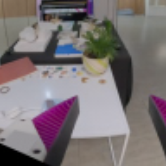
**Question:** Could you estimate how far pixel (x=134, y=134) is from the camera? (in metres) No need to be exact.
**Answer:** I'd estimate 1.5 metres.

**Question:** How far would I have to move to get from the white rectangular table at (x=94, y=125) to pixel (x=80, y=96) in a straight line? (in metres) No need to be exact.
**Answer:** It's about 0.2 metres.

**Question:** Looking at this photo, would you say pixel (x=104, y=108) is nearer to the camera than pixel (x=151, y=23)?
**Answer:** Yes.

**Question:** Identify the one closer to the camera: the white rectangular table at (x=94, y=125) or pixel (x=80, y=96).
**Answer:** The nearer one is the white rectangular table at (x=94, y=125).

